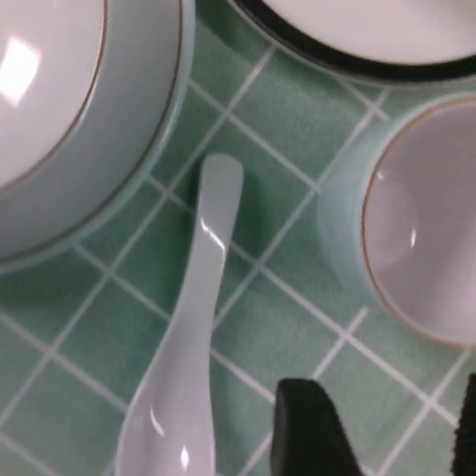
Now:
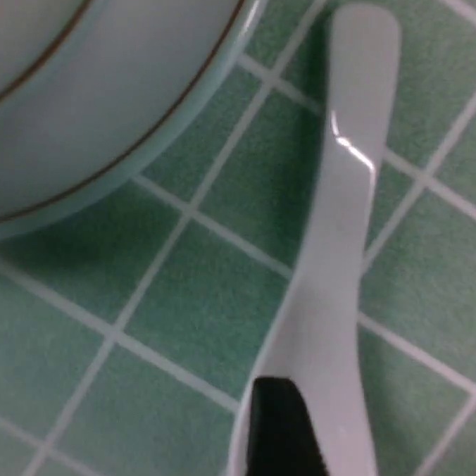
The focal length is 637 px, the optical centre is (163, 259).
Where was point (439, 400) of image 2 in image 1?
[262, 414]
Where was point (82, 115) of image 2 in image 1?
[45, 204]
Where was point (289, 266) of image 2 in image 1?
[170, 314]
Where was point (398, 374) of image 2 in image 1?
[238, 393]
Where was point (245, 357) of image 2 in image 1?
[137, 375]
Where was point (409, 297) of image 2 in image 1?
[247, 341]
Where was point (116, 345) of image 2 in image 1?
[51, 360]
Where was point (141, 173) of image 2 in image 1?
[81, 244]
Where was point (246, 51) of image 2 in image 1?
[152, 172]
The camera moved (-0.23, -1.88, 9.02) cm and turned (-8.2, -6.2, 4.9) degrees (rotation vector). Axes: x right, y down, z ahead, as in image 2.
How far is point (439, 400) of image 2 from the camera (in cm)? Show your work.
Same point in image 1: (262, 414)
Lens distortion: small
Corrected for the turn = (262, 414) rotated by (8.2, 6.2, -4.9) degrees = (340, 311)
Disparity in x = 340 − 439 = -99 px
Pixels from centre = 340 − 163 = 177 px
Depth = (focal length × move right − pixels from centre × move ahead) ÷ disparity = (637 × (-0.23) − 177 × 9.02) ÷ (-99) = (-146.51 − 1596.54) ÷ (-99) = -1743.05 ÷ (-99) = 17.6 cm
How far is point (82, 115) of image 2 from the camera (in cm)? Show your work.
Same point in image 1: (45, 204)
Lens distortion: small
Corrected for the turn = (45, 204) rotated by (8.2, 6.2, -4.9) degrees = (105, 119)
Disparity in x = 105 − 82 = 23 px
Pixels from centre = 105 − 163 = -58 px
Depth = (focal length × move right − pixels from centre × move ahead) ÷ disparity = (637 × (-0.23) − (-58) × 9.02) ÷ 23 = (-146.51 − (-523.16)) ÷ 23 = 376.65 ÷ 23 = 16.4 cm
